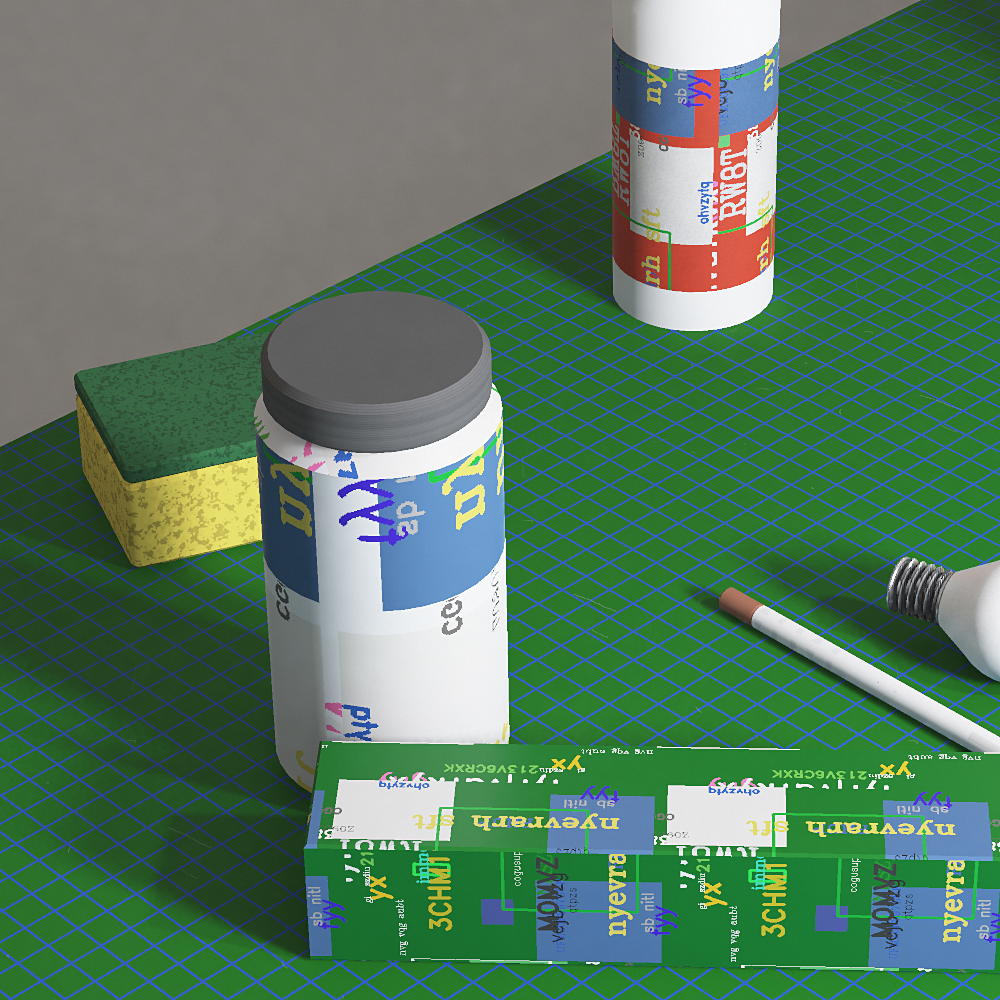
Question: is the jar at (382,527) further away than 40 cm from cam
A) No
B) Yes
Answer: B) Yes

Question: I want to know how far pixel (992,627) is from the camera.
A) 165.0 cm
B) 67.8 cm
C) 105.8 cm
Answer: C) 105.8 cm

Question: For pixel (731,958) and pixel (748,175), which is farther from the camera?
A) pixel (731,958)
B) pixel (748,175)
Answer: B) pixel (748,175)

